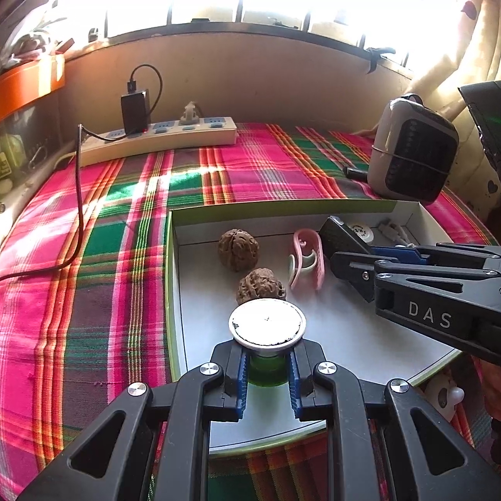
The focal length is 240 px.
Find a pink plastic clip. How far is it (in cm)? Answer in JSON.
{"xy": [307, 258], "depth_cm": 16.4}
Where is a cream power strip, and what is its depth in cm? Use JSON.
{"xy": [217, 131], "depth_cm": 29.7}
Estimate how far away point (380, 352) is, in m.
0.14
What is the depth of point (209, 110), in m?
0.41
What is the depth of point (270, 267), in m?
0.17
